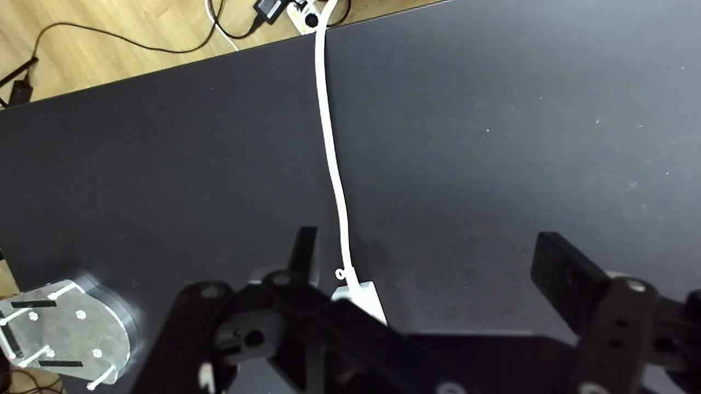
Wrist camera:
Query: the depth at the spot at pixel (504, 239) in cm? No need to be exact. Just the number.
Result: 44
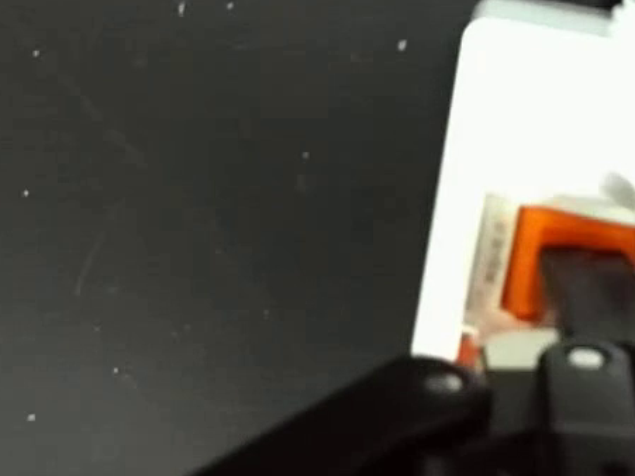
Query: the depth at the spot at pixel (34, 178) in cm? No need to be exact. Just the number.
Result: 23
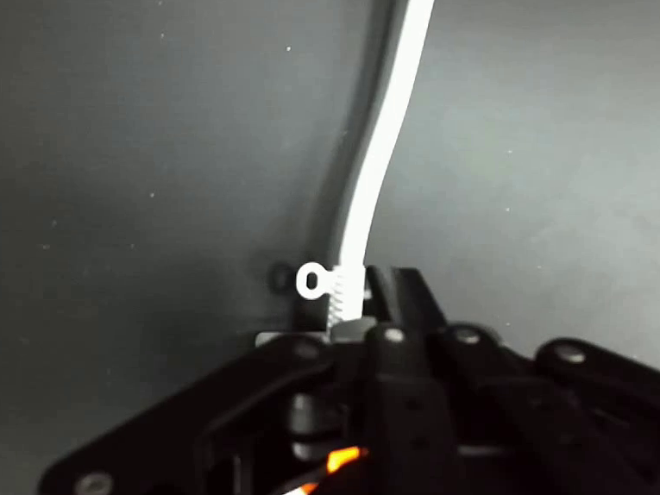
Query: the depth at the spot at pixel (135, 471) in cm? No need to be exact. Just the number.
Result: 9
